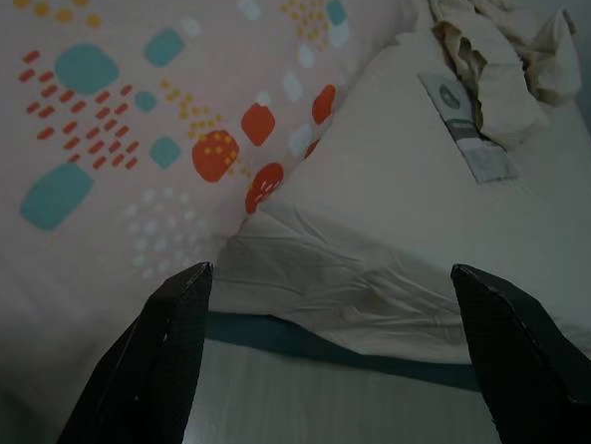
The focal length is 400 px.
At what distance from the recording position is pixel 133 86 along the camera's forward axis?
0.25 metres

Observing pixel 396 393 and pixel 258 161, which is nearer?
pixel 258 161

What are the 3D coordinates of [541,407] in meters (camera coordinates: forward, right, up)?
(0.070, 0.043, -0.033)

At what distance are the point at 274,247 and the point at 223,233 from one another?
150mm

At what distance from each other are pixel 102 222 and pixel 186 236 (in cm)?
5.5

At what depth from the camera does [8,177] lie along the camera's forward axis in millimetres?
218

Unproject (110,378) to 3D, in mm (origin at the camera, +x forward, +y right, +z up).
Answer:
(70, -32, -27)

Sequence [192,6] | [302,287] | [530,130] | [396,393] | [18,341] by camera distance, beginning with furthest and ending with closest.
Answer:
[396,393] > [530,130] > [302,287] > [192,6] > [18,341]

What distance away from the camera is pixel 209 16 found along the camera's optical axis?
0.29 m

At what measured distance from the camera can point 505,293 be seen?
3.42 inches

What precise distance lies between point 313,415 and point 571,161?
2.476 feet

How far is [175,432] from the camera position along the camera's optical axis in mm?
80

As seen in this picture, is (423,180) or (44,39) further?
(423,180)

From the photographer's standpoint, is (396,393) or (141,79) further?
(396,393)

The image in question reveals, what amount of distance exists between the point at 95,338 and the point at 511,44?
0.93 m

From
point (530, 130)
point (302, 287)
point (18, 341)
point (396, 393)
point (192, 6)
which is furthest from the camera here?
point (396, 393)

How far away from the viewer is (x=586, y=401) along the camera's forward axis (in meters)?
0.06

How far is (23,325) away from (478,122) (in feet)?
2.34

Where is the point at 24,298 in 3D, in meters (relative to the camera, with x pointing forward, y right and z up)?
(0.223, -0.149, -0.042)

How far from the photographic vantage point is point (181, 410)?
0.08 meters

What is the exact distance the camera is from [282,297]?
1.776ft

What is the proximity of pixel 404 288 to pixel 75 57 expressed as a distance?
0.42 metres

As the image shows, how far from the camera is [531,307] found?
0.268 ft
